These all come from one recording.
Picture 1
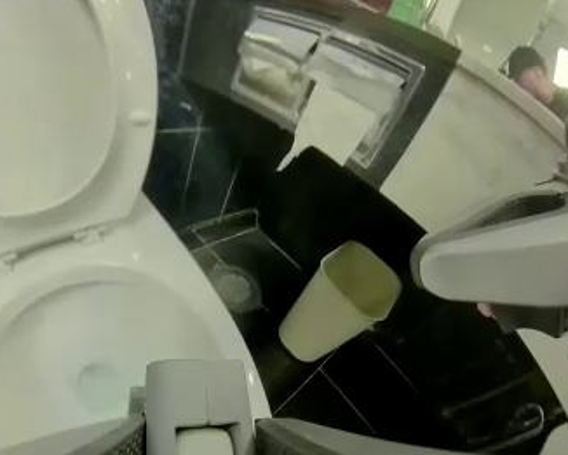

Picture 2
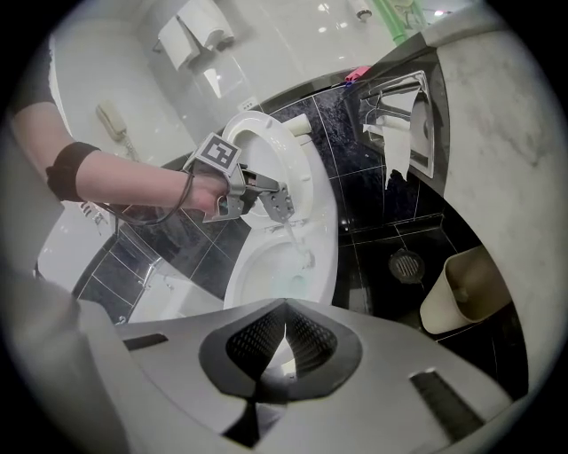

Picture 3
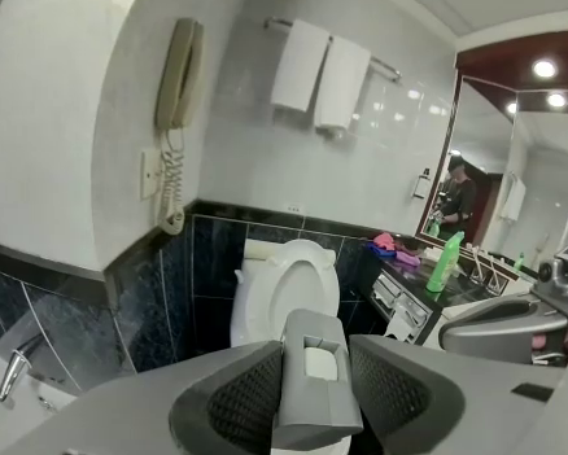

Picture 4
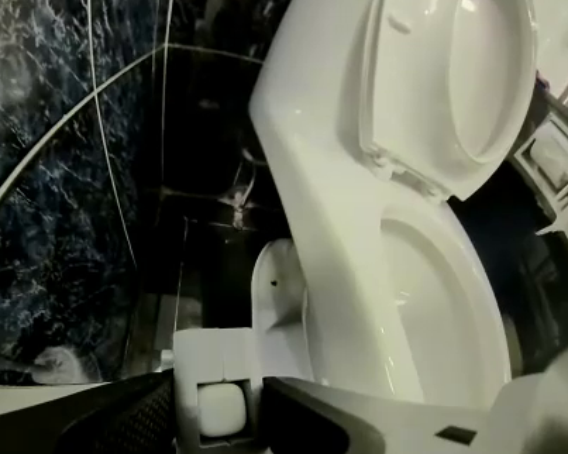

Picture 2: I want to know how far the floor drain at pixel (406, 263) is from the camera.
approx. 0.561 m

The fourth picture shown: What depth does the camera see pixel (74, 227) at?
approx. 0.126 m

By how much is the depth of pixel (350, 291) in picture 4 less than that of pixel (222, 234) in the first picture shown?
0.932 m

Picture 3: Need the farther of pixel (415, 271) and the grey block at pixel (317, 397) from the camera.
pixel (415, 271)

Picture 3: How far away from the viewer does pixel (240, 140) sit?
approx. 0.728 m

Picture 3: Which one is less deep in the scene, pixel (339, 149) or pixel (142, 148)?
pixel (142, 148)

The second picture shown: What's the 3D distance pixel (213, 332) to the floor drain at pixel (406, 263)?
approx. 0.861 m

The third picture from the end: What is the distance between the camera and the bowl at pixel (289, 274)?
approx. 0.613 m

